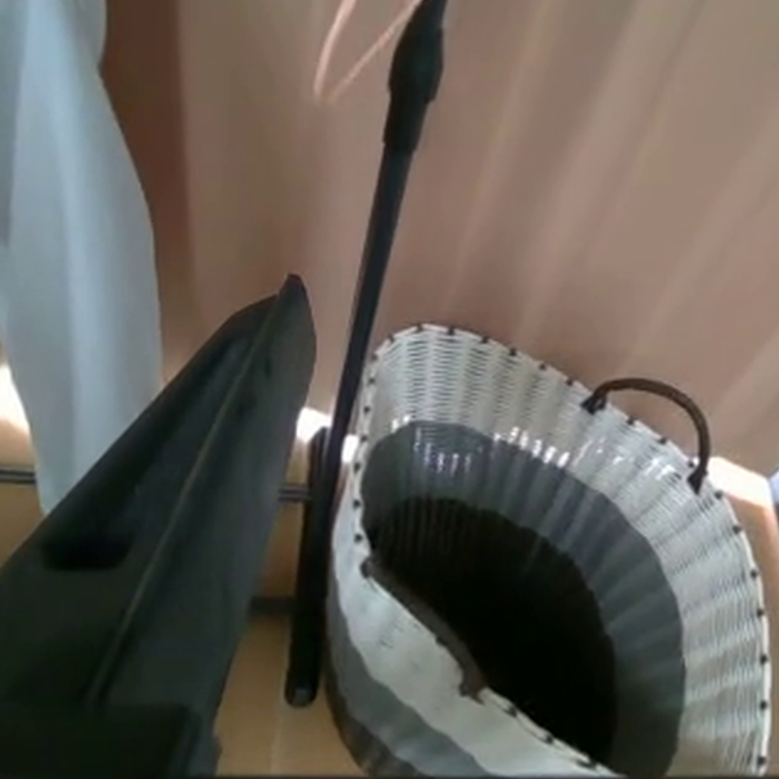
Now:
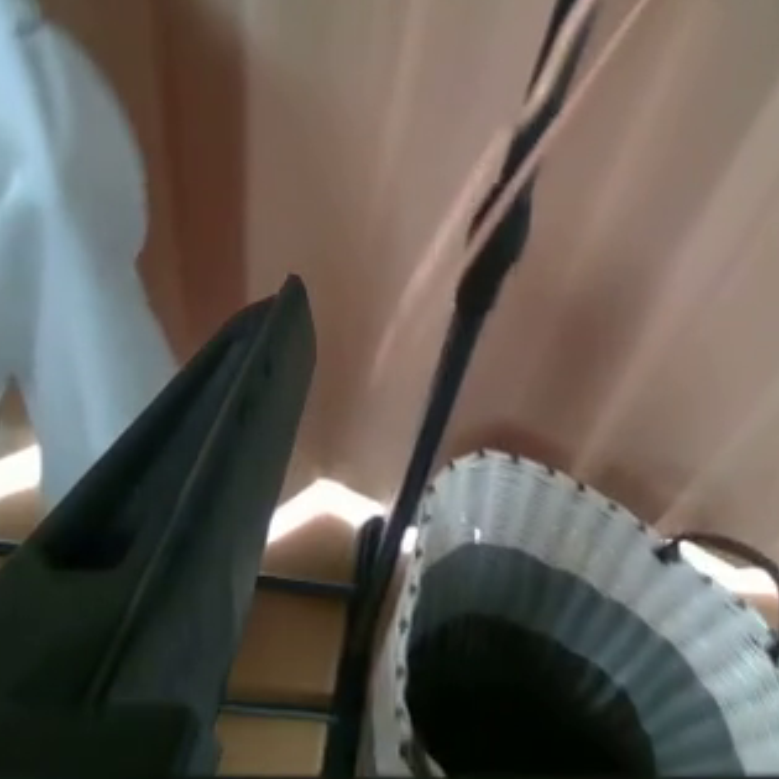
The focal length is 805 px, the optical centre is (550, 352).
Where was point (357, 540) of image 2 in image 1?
[307, 451]
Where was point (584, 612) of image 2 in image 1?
[525, 481]
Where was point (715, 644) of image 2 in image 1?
[646, 489]
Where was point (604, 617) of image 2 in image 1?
[544, 483]
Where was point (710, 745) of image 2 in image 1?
[648, 583]
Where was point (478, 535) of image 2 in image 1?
[420, 413]
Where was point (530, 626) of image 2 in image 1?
[477, 505]
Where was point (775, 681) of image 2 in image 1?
[698, 506]
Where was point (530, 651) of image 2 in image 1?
[479, 530]
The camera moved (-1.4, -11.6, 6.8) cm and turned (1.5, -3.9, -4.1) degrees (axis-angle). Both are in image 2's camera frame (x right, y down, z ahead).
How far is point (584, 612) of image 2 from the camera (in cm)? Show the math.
In image 1: (525, 481)
Lens distortion: small
Without the rotation = (525, 481) rotated by (-1.5, 3.9, 4.1) degrees = (570, 503)
Shift in y = 503 - 612 = -109 px
Pixels from centre = 503 - 352 = 151 px
Depth = (focal length * move down - pixels from centre * move ahead) / shift = (805 * (-11.6) - 151 * 6.8) / (-109) = (-9338 - 1026.8) / (-109) = -10364.8 / (-109) = 95.1 cm
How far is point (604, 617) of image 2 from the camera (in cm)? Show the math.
In image 1: (544, 483)
Lens distortion: small
Without the rotation = (544, 483) rotated by (-1.5, 3.9, 4.1) degrees = (589, 506)
Shift in y = 506 - 617 = -111 px
Pixels from centre = 506 - 352 = 154 px
Depth = (focal length * move down - pixels from centre * move ahead) / shift = (805 * (-11.6) - 154 * 6.8) / (-111) = (-9338 - 1047.2) / (-111) = -10385.2 / (-111) = 93.6 cm
